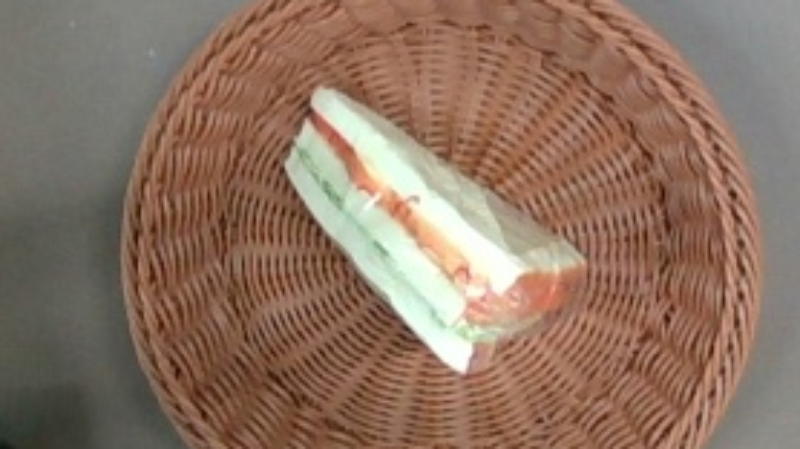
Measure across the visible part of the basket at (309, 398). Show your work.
Physical size: about 29.2 cm
Opposite edges: (125, 259), (758, 259)
Apparent size = 758 - 125 = 633 px
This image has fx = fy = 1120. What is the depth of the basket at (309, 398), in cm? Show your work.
Distance = focal length * physical size / apparent size = 1120 * 29.2 / 633 = 51.7 cm
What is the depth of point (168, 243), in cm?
53.0
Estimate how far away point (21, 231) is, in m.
0.58
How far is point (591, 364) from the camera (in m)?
0.56
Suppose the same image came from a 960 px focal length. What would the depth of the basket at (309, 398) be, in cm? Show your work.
Distance = focal length * physical size / apparent size = 960 * 29.2 / 633 = 44.3 cm
